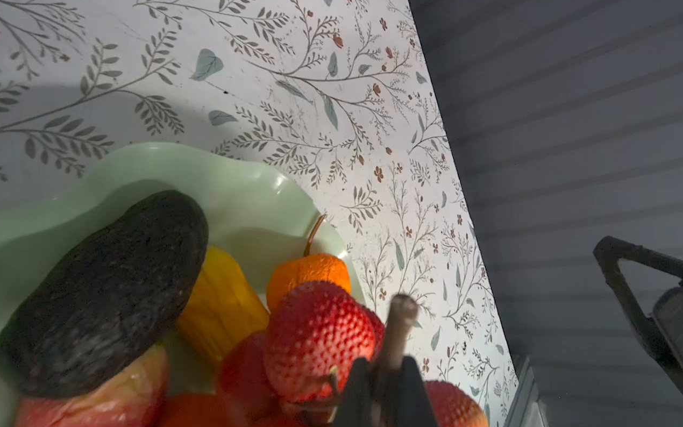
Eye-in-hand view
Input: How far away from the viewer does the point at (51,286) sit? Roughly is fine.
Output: It's about 6 in away.
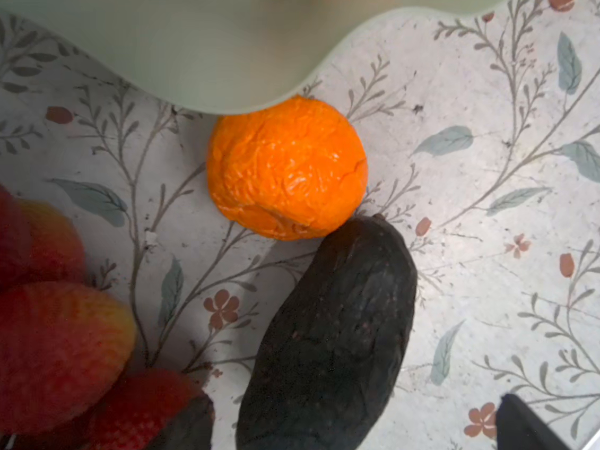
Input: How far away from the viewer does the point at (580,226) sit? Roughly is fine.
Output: It's about 6 in away.
